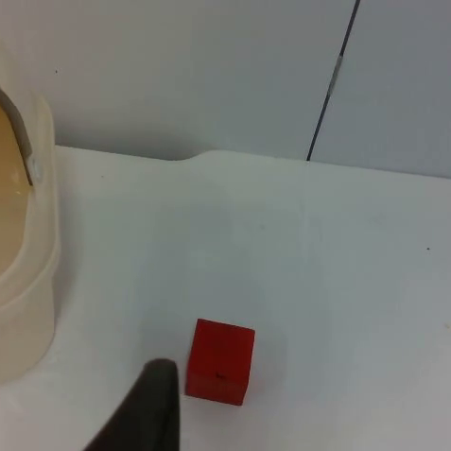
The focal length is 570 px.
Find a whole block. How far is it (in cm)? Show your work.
Position in the image: (221, 361)
Edge pixels: (212, 400), (227, 325)
Size in the image = √((227 − 212)² + (400 − 325)²) = 76 px
True size ≈ 6.5 cm
Depth = focal length × true size / size in the image = 570 × 6.5 / 76 = 48.8 cm
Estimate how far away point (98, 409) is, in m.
0.483
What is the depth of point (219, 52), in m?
0.580
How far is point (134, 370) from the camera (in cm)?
50.7
